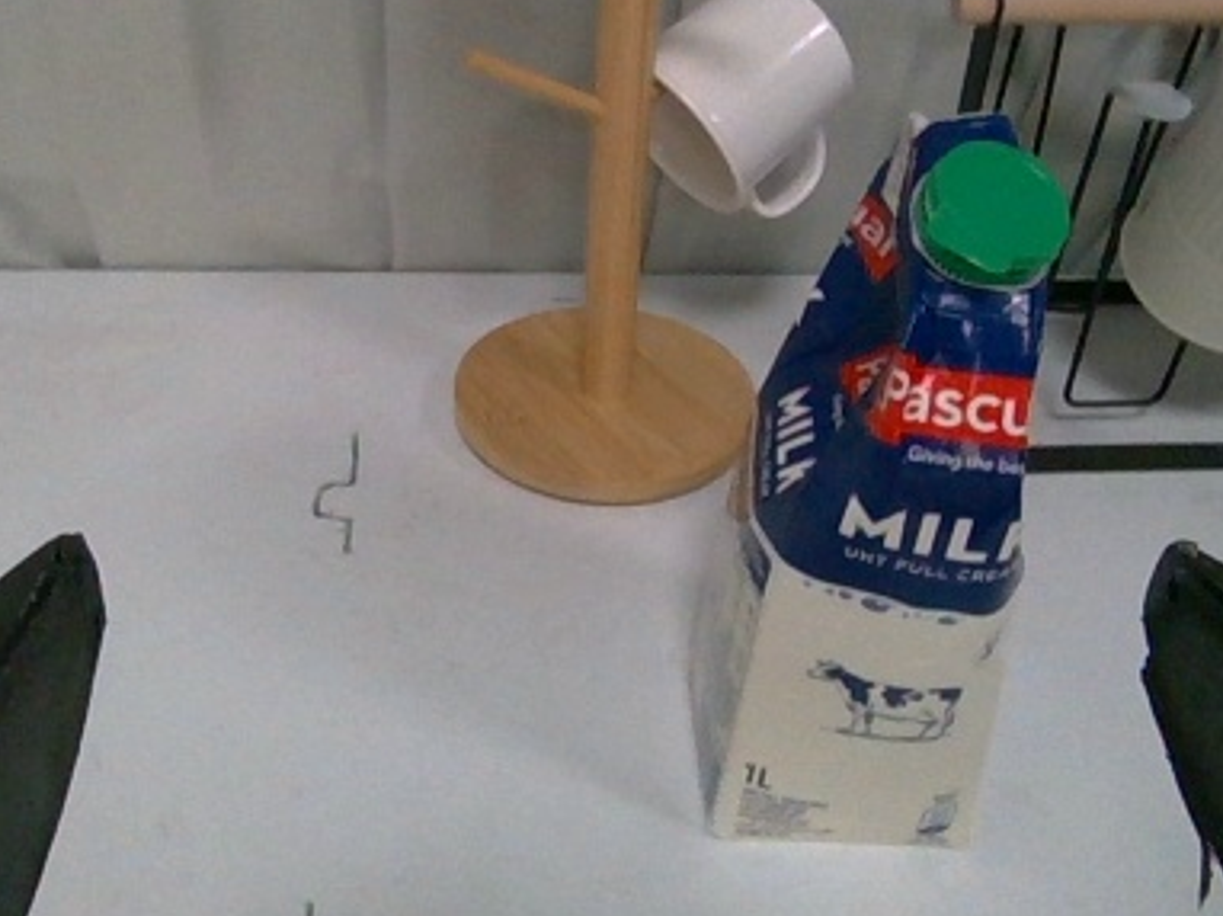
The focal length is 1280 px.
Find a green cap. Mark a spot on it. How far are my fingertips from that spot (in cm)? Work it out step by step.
Where the fingertips would meet: at (595, 551), depth ≈ 10.2 cm
Green cap: at (990, 206), depth ≈ 27.6 cm
Forward = object depth − fingertip depth = 27.6 − 10.2 = 17.4 cm
Right of the fingertips ≈ 10.1 cm
Down from the fingertips ≈ -3.8 cm
Straight-line distance = √(forward² + right² + down²) = √(17.4² + 10.1² + (-3.8)²) = 20.5 cm
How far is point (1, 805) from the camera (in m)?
0.08
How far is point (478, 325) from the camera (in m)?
0.61
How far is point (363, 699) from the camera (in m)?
0.41
